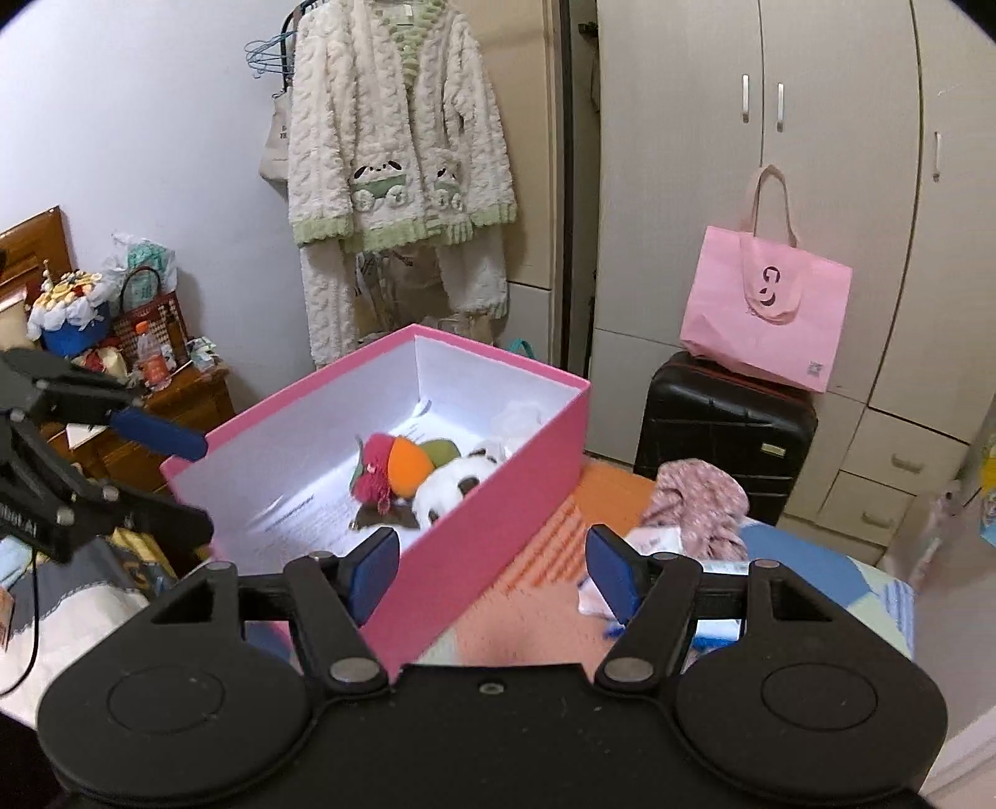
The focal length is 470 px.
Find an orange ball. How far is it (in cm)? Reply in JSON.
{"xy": [409, 465], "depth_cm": 38.6}
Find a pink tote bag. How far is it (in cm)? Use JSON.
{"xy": [765, 307], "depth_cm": 74.7}
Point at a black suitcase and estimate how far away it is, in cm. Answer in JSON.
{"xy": [752, 428], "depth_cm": 77.2}
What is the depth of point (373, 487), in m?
0.388
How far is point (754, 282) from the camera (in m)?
0.754
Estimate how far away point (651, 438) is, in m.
0.915
